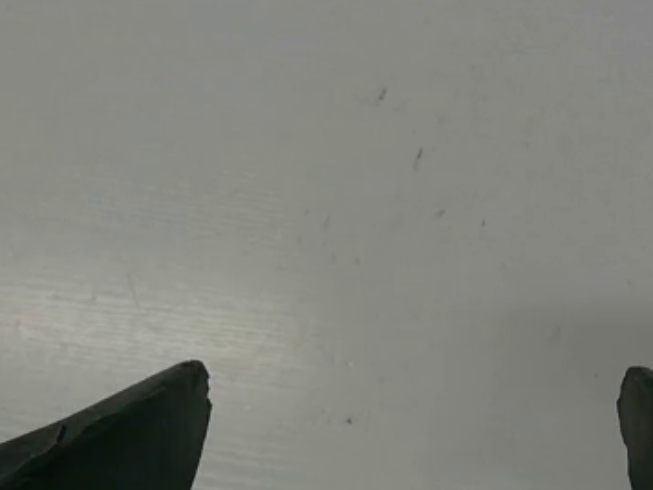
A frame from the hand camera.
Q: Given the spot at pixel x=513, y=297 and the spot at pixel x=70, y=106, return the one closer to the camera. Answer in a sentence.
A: Looking at the spot at pixel x=513, y=297 and the spot at pixel x=70, y=106, what sits nearer the lens is the spot at pixel x=513, y=297.
